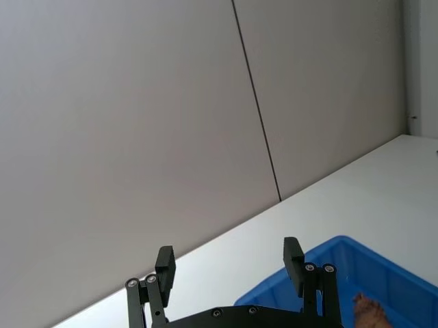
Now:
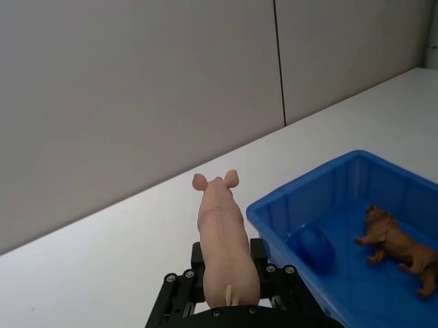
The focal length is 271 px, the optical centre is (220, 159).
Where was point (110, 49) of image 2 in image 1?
[114, 152]
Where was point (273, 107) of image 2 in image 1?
[266, 185]
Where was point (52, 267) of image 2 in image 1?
out of view
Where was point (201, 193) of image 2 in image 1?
hidden
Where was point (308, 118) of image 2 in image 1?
[302, 192]
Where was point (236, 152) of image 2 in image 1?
[233, 231]
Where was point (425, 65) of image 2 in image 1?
[409, 133]
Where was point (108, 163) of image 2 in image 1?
[111, 252]
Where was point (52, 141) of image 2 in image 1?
[60, 236]
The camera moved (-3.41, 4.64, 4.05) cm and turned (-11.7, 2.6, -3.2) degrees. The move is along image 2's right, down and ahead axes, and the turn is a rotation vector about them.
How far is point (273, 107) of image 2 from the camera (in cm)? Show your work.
In image 1: (266, 185)
Lens distortion: small
With the camera's turn undone = (266, 185) rotated by (11.7, -2.6, 3.2) degrees = (253, 132)
Parallax in y = 132 - 107 = 25 px
Pixels from centre = 132 - 159 = -27 px
Depth = (focal length * move down - pixels from centre * move ahead) / parallax = (271 * 4.64 - (-27) * 4.05) / 25 = (1257.44 - (-109.35)) / 25 = 1366.79 / 25 = 54.7 cm
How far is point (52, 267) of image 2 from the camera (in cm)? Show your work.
In image 1: out of view, so can't triangulate
Depth ≈ 37.0 cm
